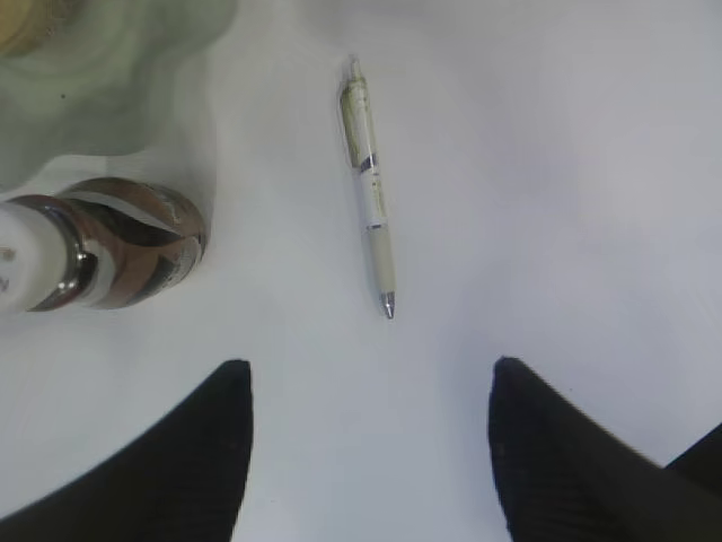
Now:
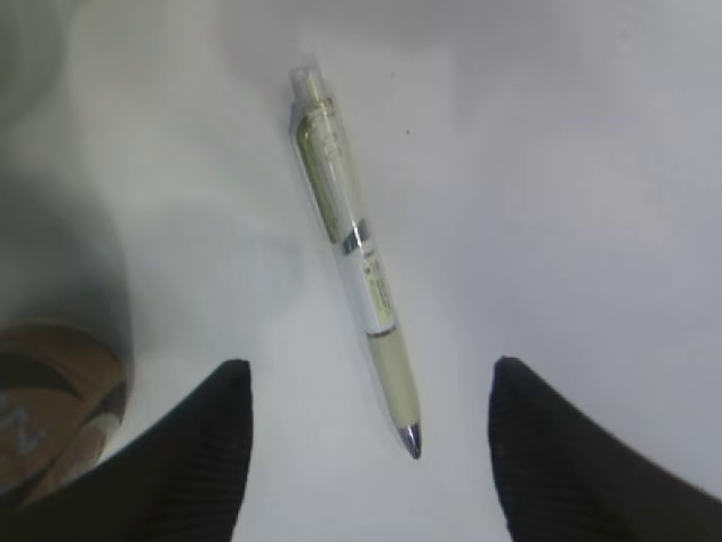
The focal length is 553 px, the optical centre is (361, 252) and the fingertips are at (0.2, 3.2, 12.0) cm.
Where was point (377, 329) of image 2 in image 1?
[374, 222]
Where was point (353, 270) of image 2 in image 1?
[363, 183]
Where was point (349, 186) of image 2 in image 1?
[369, 131]
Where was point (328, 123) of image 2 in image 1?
[361, 91]
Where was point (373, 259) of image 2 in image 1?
[378, 178]
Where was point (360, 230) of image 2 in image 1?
[373, 159]
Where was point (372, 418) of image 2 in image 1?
[362, 288]
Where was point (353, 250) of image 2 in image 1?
[366, 169]
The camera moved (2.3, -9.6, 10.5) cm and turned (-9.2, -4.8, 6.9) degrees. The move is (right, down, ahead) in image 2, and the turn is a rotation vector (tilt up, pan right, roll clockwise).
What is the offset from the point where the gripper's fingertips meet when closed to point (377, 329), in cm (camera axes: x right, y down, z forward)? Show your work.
Match in image 1: (374, 222)
Lens distortion: small
Without the rotation = (374, 222) rotated by (9.2, 4.8, -6.9) degrees = (412, 127)
Disparity in y = 127 − 329 = -202 px
Pixels from centre = 127 − 252 = -125 px
Depth = (focal length × move down − pixels from centre × move ahead) ÷ disparity = (553 × (-9.6) − (-125) × 10.5) ÷ (-202) = (-5308.8 − (-1312.5)) ÷ (-202) = -3996.3 ÷ (-202) = 19.8 cm
Right of the camera = (x − centre x) × depth ÷ focal length = (377 − 361) × 19.8 ÷ 553 = 0.6 cm
Down from the camera = (y − centre y) × depth ÷ focal length = (329 − 252) × 19.8 ÷ 553 = 2.8 cm
From the fingertips = (right, down, depth) − fingertips = (0.6, 2.8, 19.8) − (0.2, 3.2, 12.0) = (0.4, -0.4, 7.8) cm
Would the fingertips close on that exact spot? no
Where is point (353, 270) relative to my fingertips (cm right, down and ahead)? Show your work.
Match in image 1: (363, 183)
Lens distortion: small
Without the rotation = (363, 183) rotated by (9.2, 4.8, -6.9) degrees = (396, 87)
Disparity in y = 87 − 270 = -183 px
Pixels from centre = 87 − 252 = -165 px
Depth = (focal length × move down − pixels from centre × move ahead) ÷ disparity = (553 × (-9.6) − (-165) × 10.5) ÷ (-183) = (-5308.8 − (-1732.5)) ÷ (-183) = -3576.3 ÷ (-183) = 19.5 cm
Right of the camera = (x − centre x) × depth ÷ focal length = (353 − 361) × 19.5 ÷ 553 = -0.3 cm
Down from the camera = (y − centre y) × depth ÷ focal length = (270 − 252) × 19.5 ÷ 553 = 0.6 cm
From the fingertips = (right, down, depth) − fingertips = (-0.3, 0.6, 19.5) − (0.2, 3.2, 12.0) = (-0.5, -2.6, 7.5) cm
Would the fingertips close on that exact spot? no
